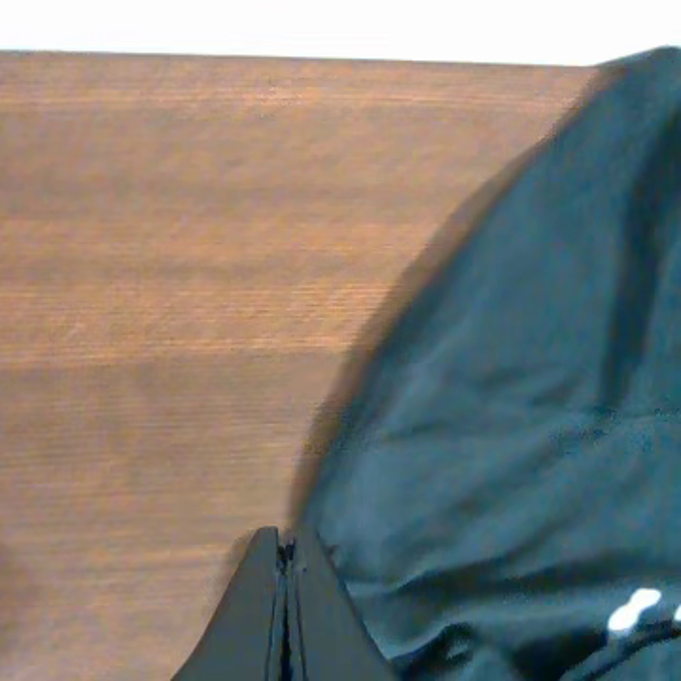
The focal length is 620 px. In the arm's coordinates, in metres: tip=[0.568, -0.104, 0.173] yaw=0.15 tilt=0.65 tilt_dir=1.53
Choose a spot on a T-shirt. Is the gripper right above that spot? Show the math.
T-shirt: at (600, 511)
Where the gripper would land: (230, 492)
Offset right in the image ~ 0.175 m
Offset up in the image ~ -0.009 m
Image right, in the arm's axes = (cos(yaw), sin(yaw)) = (cos(0.15), sin(0.15)) = (0.989, 0.149)
Image up, in the arm's axes = (-sin(yaw), cos(yaw)) = (-0.149, 0.989)
Move = offset right * image right + offset up * image up = 0.175 * (0.989, 0.149) + (-0.009) * (-0.149, 0.989) = (0.174, 0.017) m
Target = tip + move = (0.568, -0.104) + (0.174, 0.017) = (0.742, -0.087) m
Length of the move = sqrt(0.174**2 + 0.017**2) = 0.175 m
Lined up (within 0.02 m)? 0.175 >= 0.02, so no
